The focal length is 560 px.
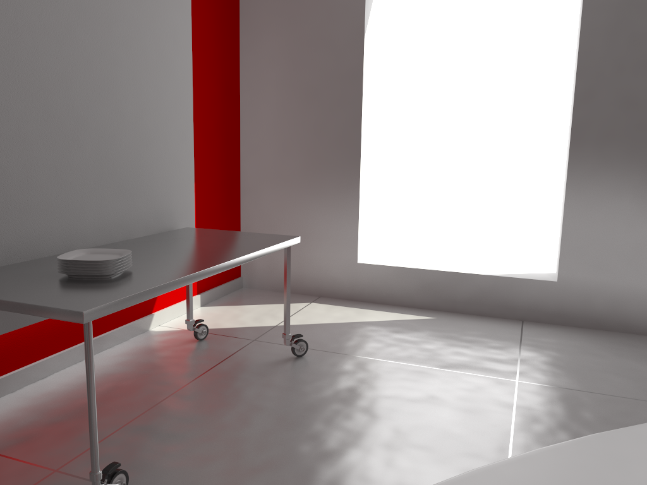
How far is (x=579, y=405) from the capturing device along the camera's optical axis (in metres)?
2.58

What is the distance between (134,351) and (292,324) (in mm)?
1012

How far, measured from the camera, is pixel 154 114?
2.97 m

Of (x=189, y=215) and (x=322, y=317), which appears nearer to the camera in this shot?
(x=189, y=215)

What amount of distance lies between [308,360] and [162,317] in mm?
1128

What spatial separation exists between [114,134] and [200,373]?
4.13 feet

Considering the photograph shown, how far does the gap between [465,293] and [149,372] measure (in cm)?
223

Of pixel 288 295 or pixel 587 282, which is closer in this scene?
pixel 288 295

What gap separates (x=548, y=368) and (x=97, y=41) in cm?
279

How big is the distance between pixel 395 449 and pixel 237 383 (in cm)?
92

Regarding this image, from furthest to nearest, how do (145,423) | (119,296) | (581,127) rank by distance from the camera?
(581,127)
(145,423)
(119,296)

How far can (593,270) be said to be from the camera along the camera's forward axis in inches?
144

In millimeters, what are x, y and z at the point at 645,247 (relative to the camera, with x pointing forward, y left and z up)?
(3539, -2033, -34)

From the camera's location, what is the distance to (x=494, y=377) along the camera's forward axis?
2.88m

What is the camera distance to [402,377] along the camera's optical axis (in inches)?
113

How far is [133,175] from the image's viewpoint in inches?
112

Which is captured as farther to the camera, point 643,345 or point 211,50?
point 211,50

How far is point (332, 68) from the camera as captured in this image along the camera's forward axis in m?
4.09

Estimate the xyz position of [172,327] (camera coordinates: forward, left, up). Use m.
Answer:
(3.58, 0.97, -0.54)

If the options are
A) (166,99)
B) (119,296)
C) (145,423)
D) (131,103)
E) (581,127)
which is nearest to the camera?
(119,296)

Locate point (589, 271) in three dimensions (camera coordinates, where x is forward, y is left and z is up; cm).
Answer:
(367, -175, -19)

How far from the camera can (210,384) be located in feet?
8.98

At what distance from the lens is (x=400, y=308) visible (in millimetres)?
4117
